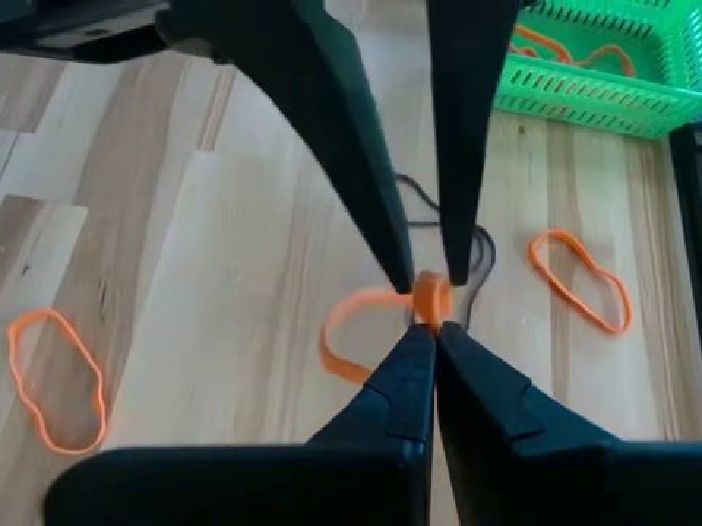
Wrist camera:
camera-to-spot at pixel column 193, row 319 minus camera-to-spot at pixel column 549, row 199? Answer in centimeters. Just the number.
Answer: -4.1
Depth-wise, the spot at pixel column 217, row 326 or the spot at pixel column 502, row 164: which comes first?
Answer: spot at pixel column 217, row 326
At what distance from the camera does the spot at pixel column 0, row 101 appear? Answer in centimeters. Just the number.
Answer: 29.5
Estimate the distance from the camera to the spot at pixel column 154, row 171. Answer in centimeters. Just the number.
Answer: 28.4
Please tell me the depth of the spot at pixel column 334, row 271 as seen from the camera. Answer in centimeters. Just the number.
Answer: 26.9
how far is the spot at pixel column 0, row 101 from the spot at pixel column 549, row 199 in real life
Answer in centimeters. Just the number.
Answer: 33.6
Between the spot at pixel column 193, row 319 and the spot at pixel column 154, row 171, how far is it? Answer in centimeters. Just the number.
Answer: 9.3
